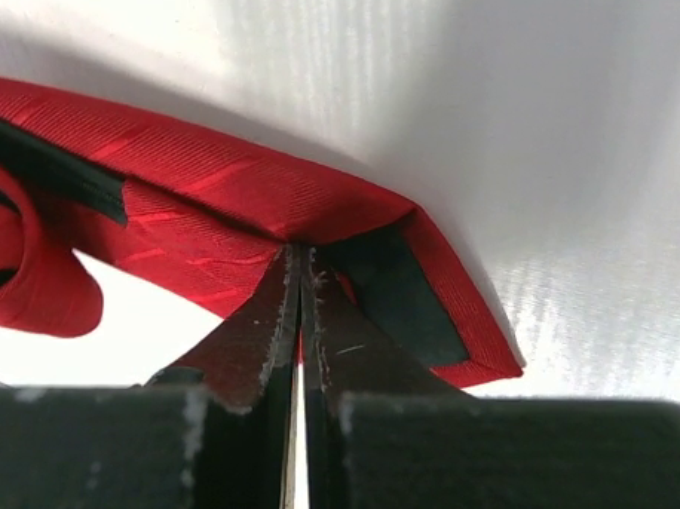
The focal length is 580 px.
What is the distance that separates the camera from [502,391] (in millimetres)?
153

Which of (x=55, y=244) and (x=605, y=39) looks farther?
(x=55, y=244)

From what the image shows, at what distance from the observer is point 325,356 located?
85mm

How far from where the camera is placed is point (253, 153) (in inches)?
5.56

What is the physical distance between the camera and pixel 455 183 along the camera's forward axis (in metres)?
0.13

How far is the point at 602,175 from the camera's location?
11.3 centimetres

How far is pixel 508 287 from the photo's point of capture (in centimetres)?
13.5

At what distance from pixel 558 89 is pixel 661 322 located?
2.21 inches

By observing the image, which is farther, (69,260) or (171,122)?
(69,260)

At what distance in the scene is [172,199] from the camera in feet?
0.50

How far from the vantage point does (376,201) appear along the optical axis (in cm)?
13.7

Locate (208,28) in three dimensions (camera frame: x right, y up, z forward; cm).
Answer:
(-3.3, 5.7, 13.6)

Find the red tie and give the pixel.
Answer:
[190, 209]

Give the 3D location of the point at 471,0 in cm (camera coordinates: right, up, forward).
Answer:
(2.6, 5.0, 10.8)

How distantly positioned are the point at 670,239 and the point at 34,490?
0.393 ft

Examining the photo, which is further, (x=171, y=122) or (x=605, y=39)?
(x=171, y=122)

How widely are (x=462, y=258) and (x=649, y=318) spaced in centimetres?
4.2

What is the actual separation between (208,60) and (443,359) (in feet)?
0.34
